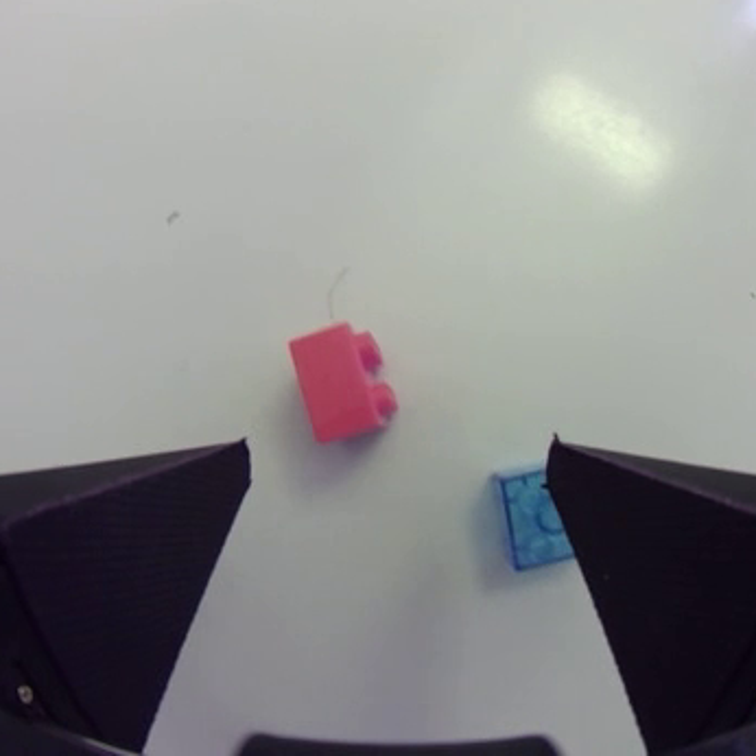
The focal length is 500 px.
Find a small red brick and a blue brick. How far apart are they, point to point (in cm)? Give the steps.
Small red brick: at (341, 385), depth ≈ 14.0 cm
Blue brick: at (532, 514), depth ≈ 13.9 cm
Offset across the image ≈ 7.0 cm
Depth offset = 14.0 − 13.9 = 0.1 cm
Total distance = √(offset across the image² + depth offset²) = √(7.0² + 0.1²) = 7.0 cm
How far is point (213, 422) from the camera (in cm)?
17.0
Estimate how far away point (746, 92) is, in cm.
18.1
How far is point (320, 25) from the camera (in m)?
0.201
